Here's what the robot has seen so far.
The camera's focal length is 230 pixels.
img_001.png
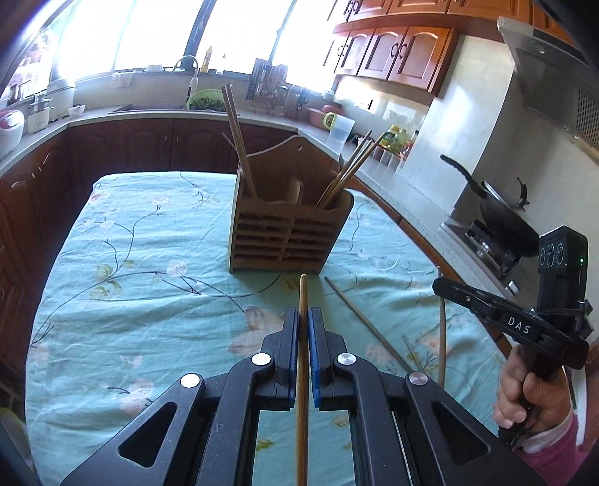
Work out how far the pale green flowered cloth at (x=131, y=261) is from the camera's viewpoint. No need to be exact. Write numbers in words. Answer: twenty-six centimetres
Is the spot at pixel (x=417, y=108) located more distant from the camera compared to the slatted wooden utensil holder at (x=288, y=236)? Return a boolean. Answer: true
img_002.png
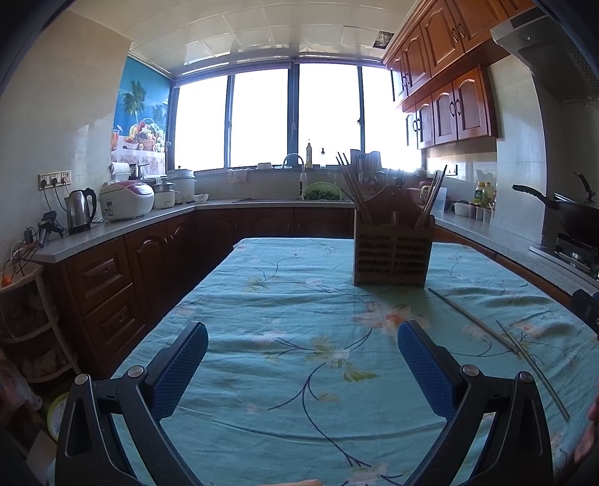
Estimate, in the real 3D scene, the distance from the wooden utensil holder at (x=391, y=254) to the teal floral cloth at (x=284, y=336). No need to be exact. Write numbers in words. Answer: twenty-four centimetres
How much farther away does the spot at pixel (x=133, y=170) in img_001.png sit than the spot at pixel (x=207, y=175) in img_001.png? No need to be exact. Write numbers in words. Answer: forty-seven centimetres
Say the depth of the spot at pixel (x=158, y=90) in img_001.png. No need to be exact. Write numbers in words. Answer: one hundred six centimetres
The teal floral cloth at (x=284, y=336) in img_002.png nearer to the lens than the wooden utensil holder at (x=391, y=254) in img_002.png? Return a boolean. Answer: true
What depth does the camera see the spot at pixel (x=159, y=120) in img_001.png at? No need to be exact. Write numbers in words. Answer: eighty-seven centimetres
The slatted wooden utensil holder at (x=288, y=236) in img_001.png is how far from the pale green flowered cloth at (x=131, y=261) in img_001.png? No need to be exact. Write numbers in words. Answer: twenty-three centimetres
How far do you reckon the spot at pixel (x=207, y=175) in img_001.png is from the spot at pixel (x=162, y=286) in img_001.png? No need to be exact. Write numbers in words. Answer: thirty-five centimetres
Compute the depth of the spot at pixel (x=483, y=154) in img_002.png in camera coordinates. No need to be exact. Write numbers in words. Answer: one hundred seven centimetres
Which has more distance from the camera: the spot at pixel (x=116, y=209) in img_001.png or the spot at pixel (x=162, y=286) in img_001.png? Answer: the spot at pixel (x=116, y=209) in img_001.png
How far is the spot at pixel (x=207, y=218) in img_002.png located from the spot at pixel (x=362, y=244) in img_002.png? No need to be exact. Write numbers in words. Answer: one hundred thirty-six centimetres
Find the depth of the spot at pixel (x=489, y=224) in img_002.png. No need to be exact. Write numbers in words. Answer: eighty-eight centimetres
